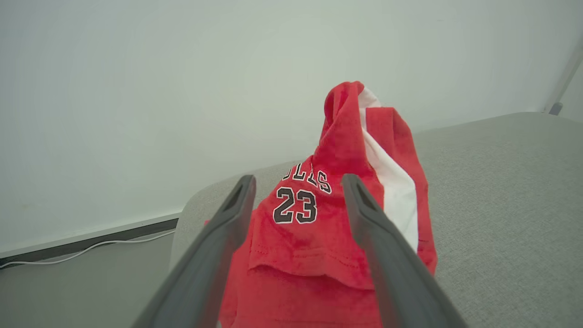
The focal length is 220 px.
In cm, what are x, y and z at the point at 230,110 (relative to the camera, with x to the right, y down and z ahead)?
(-16.4, -14.2, 60.9)

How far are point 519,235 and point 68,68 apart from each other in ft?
2.655

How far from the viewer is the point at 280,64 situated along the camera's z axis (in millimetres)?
569

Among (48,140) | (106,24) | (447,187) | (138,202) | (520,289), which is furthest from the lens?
(138,202)

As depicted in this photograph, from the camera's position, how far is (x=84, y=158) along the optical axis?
1.882 feet

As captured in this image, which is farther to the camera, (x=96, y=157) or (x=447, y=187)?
(x=96, y=157)

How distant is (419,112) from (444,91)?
0.120 m

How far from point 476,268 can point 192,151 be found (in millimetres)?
657

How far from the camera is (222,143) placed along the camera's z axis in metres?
0.669

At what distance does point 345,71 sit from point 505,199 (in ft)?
1.547

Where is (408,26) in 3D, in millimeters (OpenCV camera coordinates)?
(316, -365, 591)

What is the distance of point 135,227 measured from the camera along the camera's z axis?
0.678m

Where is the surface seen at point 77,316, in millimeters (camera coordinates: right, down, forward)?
(-497, 360, 492)

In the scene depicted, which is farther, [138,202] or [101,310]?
[138,202]

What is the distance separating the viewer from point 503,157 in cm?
36.6

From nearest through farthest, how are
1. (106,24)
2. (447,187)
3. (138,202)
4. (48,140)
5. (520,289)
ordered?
(520,289)
(447,187)
(106,24)
(48,140)
(138,202)

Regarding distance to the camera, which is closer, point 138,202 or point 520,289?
point 520,289

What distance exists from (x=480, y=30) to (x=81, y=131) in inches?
44.82

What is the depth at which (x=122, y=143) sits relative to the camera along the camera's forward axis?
580mm

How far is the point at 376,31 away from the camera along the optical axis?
0.579 metres

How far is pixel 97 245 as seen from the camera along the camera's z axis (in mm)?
638

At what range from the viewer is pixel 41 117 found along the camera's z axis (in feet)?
1.598

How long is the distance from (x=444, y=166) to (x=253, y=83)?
18.15 inches
